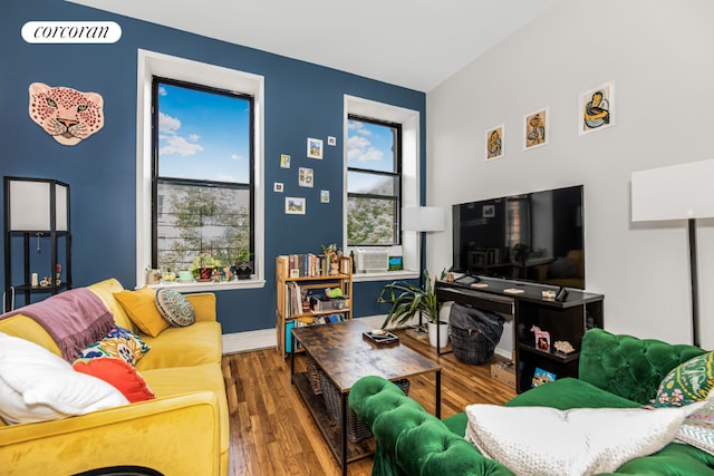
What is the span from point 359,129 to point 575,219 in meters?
2.71

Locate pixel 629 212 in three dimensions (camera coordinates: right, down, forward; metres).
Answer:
(1.85, -0.17, 2.12)

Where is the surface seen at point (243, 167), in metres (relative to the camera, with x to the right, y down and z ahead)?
(-1.25, -0.77, 3.46)

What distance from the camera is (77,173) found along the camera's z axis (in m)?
2.55

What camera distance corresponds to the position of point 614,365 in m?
1.42

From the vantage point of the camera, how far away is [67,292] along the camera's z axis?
1.75 meters

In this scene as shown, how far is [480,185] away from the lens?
328cm

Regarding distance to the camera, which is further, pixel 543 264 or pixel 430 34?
pixel 430 34

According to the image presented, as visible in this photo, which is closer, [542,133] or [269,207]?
[542,133]

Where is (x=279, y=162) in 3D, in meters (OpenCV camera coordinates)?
(-0.81, -0.80, 3.29)

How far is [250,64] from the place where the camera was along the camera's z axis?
3.18m

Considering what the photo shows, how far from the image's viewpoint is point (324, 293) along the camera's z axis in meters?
3.43

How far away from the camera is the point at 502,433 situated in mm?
674

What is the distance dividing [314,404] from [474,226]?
2.12 metres

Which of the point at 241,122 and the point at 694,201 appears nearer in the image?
the point at 694,201

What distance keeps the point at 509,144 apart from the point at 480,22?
1103 mm

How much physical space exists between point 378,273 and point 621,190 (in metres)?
2.41

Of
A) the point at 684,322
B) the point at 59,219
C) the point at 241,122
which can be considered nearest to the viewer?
the point at 684,322

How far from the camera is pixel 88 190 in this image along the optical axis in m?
2.59

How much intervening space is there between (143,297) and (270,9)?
99.2 inches

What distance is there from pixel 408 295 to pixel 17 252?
3.54 metres

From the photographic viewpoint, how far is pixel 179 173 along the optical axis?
3.20 meters

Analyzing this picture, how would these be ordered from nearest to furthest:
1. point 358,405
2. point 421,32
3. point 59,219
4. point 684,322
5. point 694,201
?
point 358,405 < point 694,201 < point 684,322 < point 59,219 < point 421,32
